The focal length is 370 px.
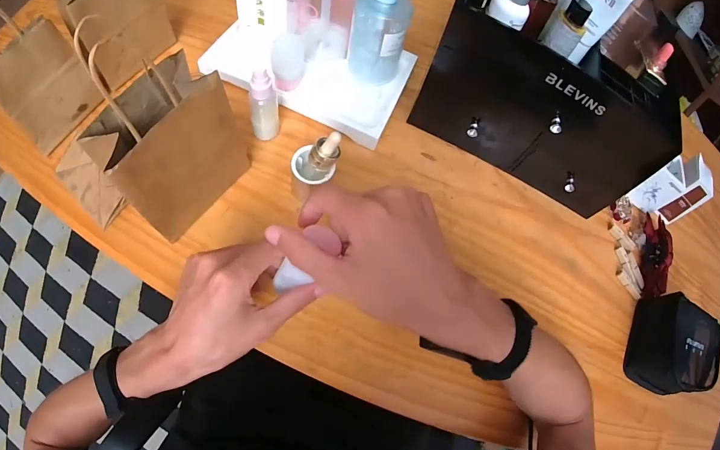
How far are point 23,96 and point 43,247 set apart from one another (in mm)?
1004

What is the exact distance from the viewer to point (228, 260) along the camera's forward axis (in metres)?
0.249

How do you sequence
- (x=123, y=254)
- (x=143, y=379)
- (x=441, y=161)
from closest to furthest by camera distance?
(x=143, y=379), (x=123, y=254), (x=441, y=161)

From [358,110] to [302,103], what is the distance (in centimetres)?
6.7

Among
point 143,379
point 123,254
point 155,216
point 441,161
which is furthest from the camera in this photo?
point 441,161

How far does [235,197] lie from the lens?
14.84 inches

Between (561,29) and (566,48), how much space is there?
0.062 feet

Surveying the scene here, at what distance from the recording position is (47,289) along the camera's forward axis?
906mm

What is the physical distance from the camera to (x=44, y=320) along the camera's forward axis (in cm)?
86.3

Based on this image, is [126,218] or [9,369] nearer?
[126,218]

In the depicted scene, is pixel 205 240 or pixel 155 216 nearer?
pixel 155 216

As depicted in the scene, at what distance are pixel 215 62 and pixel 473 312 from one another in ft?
1.317

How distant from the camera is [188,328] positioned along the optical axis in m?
0.240

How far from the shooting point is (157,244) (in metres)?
0.342

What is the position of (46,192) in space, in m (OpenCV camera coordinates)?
(-0.386, -0.031, 0.335)

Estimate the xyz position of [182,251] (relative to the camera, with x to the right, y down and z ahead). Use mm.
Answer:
(-181, 31, 349)

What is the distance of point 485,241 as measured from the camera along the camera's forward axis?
1.367 ft

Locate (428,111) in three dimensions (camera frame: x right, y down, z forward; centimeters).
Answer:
(10.3, -16.0, 50.9)

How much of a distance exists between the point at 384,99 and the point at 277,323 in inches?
11.71

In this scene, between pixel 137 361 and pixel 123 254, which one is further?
pixel 123 254

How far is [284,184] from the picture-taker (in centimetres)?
38.8

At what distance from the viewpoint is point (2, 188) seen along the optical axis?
0.958m

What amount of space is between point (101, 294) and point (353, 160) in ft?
3.278
